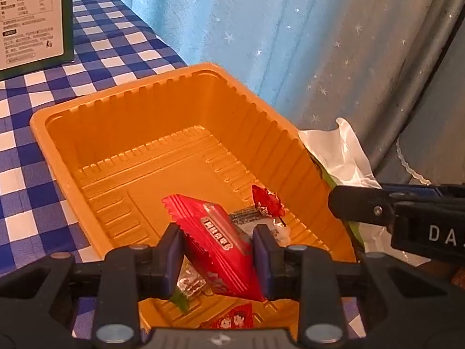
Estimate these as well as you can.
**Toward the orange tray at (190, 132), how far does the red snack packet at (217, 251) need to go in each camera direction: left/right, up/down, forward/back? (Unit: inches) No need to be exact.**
Left: 1in; up: 2in; forward: 10in.

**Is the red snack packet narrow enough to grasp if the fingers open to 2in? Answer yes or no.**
Yes.

